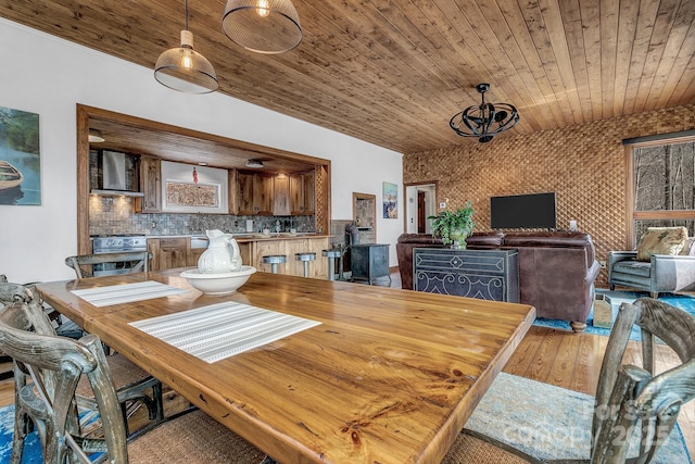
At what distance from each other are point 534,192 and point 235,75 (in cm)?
558

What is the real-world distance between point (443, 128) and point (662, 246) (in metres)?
3.53

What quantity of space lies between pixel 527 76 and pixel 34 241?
5.18m

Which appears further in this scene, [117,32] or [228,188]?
[228,188]

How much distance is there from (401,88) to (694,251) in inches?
172

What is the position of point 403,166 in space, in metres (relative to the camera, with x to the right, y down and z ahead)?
(1.33, -1.55, 7.87)

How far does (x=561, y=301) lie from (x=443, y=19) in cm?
277

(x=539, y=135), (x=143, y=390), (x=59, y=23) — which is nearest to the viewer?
(x=143, y=390)

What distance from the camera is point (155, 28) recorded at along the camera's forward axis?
2750 millimetres

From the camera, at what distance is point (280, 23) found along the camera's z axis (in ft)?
5.39

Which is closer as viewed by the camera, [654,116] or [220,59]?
[220,59]

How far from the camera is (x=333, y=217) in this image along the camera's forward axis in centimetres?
573

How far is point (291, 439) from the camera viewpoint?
432mm

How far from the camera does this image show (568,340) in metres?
2.90

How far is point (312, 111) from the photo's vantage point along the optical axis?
482 centimetres

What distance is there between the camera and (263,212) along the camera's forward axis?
7.32m

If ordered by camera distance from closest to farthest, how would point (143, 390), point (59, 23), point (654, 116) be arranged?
point (143, 390), point (59, 23), point (654, 116)

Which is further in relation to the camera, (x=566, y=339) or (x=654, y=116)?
(x=654, y=116)

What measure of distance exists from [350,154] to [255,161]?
1731 mm

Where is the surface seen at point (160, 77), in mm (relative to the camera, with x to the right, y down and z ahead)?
(-1267, -1043, 2230)

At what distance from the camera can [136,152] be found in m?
5.49

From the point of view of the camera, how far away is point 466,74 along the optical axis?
3.72 meters

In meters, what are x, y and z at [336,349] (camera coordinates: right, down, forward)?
(-0.03, 0.27, 0.76)
